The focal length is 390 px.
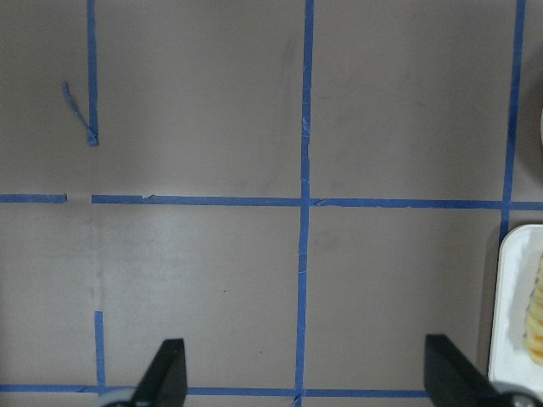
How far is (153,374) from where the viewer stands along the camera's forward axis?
0.119 metres

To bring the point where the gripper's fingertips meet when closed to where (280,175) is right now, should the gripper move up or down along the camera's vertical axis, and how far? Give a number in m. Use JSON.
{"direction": "up", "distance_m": 0.089}

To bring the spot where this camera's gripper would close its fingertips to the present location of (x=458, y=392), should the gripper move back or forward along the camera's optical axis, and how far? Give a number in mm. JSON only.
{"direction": "back", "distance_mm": 42}

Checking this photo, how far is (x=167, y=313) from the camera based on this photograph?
1.571 ft

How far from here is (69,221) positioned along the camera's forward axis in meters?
0.463

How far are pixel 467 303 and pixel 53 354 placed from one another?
51.5cm

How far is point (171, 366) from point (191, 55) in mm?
390

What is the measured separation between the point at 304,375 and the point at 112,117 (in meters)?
0.387

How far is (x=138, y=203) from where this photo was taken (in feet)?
1.514

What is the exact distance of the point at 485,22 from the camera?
0.441 metres

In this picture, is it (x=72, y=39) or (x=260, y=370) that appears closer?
(x=72, y=39)

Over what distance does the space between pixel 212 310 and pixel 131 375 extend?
132 mm

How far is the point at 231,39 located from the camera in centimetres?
44.2

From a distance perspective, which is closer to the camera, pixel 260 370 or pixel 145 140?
pixel 145 140

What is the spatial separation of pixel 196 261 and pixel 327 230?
0.532 feet

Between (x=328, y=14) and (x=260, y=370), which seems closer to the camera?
(x=328, y=14)

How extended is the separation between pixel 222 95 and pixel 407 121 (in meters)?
0.216

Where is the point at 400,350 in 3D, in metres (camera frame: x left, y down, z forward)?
(-0.154, 0.186, 0.486)

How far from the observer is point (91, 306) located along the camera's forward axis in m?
0.476

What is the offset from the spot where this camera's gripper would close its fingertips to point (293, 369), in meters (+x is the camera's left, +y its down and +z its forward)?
(-0.011, 0.150, 0.329)

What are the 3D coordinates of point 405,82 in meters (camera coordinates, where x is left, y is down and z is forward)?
(-0.147, -0.136, 0.449)

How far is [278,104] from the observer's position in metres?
0.451

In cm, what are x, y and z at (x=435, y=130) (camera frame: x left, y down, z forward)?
(-18.5, -8.2, 45.5)

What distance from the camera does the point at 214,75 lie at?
44.7 centimetres

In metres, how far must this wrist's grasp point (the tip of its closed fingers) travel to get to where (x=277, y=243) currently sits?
0.311
